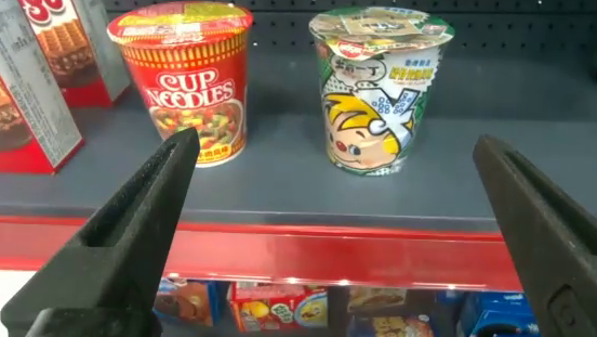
(1) Is it the point at [539, 267] or the point at [331, 227] that's closer to the camera?
Solution: The point at [539, 267].
(2) Depth estimate for the green noodle cup at [379, 88], please.
Solution: 0.213m.
(3) Tell me the distance from the viewpoint to the red noodle cup at [182, 78].
Solution: 0.223m.
(4) I need to know which of the point at [414, 24] and the point at [204, 289] is farther from the camera.
Solution: The point at [204, 289].
(5) Assess if the point at [395, 87] is at a larger distance from the camera than the point at [561, 146]. Yes or no?
Solution: No.
(6) The point at [4, 25] is how far from the camera?
Solution: 0.225m.
(7) Distance from the point at [561, 146] to the green noodle cup at [379, 88]?
Solution: 0.196m.
